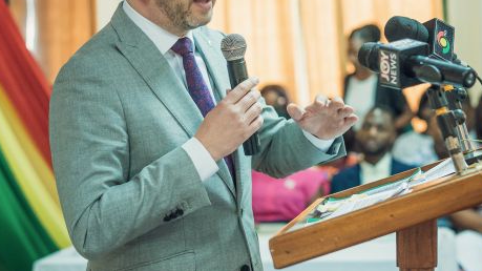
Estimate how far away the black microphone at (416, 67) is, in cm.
171.1
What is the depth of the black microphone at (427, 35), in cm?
178.5
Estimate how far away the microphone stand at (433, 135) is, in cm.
171.5
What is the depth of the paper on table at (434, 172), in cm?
186.8
